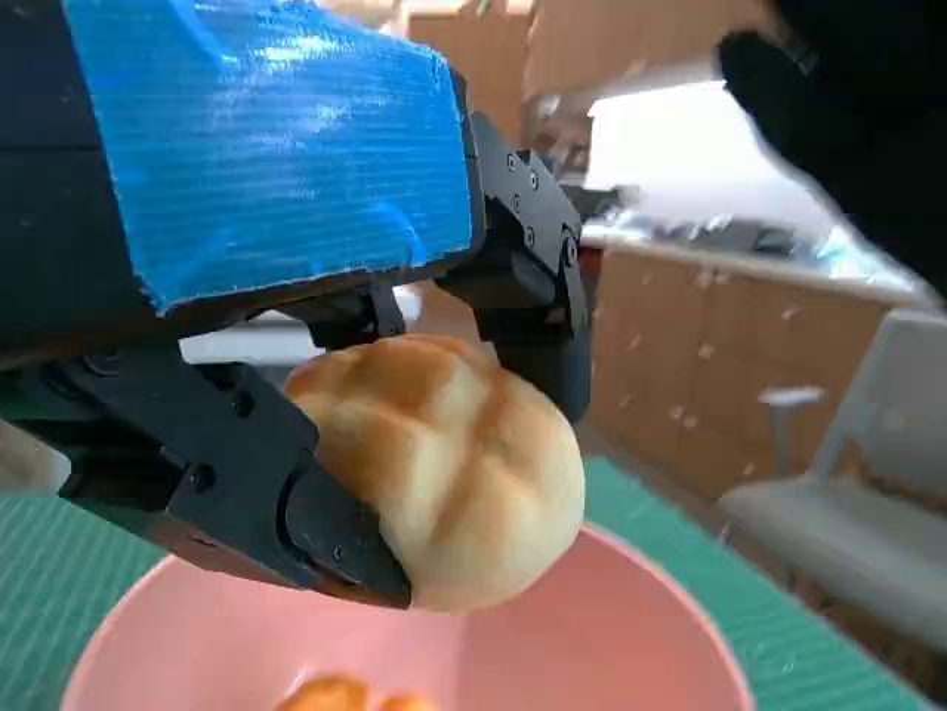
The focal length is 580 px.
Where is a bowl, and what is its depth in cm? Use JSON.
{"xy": [592, 645], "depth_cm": 23.6}
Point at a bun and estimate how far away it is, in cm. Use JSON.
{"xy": [452, 467], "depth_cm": 12.2}
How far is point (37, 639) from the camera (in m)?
0.28
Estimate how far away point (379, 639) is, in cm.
26.1
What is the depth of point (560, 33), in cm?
298.6
